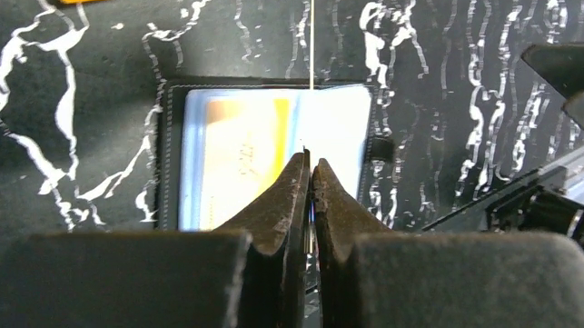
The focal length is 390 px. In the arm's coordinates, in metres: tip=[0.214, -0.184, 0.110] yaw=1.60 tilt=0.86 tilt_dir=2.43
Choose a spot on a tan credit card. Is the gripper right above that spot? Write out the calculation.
Tan credit card: at (247, 123)
Spot straight below the gripper: (216, 111)
Gap right in the image ≈ 0.019 m
Gap up in the image ≈ -0.011 m
Image right, in the arm's axes = (cos(yaw), sin(yaw)) = (cos(1.60), sin(1.60)) = (-0.029, 1.000)
Image up, in the arm's axes = (-sin(yaw), cos(yaw)) = (-1.000, -0.029)
Move = gap right · image right + gap up · image up = 0.019 · (-0.029, 1.000) + (-0.011) · (-1.000, -0.029) = (0.010, 0.019) m
Goal = tip + move = (0.214, -0.184) + (0.010, 0.019) = (0.224, -0.165) m
Length of the move = √(0.010² + 0.019²) = 0.021 m
Lined up (within 0.02 m)? 0.021 ≥ 0.02, so no
